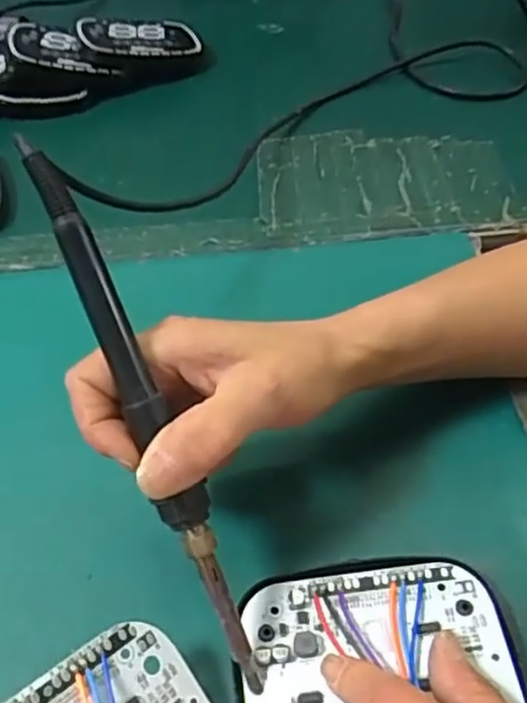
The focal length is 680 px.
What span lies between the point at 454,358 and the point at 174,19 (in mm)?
487

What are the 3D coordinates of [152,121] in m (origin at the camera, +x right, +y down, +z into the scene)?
(-0.097, -0.199, 0.598)

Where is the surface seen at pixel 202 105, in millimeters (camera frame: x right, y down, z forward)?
(-54, -215, 606)

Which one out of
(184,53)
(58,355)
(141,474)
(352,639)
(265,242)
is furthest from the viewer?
(184,53)

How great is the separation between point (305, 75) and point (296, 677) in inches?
20.80

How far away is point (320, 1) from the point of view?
0.693m

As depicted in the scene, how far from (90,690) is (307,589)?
0.097m

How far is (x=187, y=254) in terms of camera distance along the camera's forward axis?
0.444 meters

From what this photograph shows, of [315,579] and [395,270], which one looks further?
[395,270]

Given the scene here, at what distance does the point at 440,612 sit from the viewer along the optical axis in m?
0.273

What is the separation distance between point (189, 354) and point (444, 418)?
0.152m

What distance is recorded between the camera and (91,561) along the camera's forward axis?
0.997 ft

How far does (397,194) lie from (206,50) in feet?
0.850

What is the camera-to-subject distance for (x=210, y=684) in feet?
0.873

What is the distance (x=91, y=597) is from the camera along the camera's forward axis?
0.965 ft

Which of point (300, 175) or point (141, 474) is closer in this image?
point (141, 474)

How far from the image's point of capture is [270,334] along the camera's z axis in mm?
266

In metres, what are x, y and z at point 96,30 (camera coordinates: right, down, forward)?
(-0.147, -0.280, 0.605)

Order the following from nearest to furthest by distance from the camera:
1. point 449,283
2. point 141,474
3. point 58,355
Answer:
point 141,474 → point 449,283 → point 58,355

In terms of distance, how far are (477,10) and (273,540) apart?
59.2 centimetres

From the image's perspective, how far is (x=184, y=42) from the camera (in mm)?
611

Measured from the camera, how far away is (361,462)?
333 millimetres

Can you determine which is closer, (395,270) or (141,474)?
(141,474)
